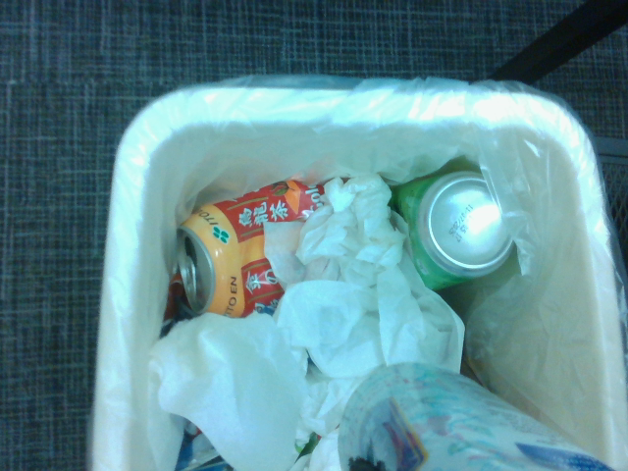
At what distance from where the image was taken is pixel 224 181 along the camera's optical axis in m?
0.40

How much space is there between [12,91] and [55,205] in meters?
0.12

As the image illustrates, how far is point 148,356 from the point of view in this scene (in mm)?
341

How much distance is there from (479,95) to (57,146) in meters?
0.45

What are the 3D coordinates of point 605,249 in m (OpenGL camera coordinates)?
(0.148, -0.010, -0.306)

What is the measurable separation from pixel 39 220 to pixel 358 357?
1.235ft

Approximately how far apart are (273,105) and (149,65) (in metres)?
0.36

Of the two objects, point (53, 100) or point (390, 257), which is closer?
point (390, 257)

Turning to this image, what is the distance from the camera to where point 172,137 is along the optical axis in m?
0.30

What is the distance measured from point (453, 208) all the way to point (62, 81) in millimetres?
440

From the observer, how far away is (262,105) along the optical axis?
308mm

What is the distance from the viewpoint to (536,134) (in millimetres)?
311

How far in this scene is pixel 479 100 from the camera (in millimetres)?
314

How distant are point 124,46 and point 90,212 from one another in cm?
17.6

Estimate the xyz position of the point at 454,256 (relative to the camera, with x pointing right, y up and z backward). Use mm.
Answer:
(85, -16, -363)

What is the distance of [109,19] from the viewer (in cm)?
62.2

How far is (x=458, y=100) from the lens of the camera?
0.32 meters

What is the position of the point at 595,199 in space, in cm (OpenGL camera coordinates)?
(14.2, 1.5, -30.6)

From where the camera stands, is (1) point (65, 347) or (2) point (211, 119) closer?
(2) point (211, 119)

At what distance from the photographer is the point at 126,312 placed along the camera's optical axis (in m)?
0.29

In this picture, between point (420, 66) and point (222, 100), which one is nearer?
point (222, 100)
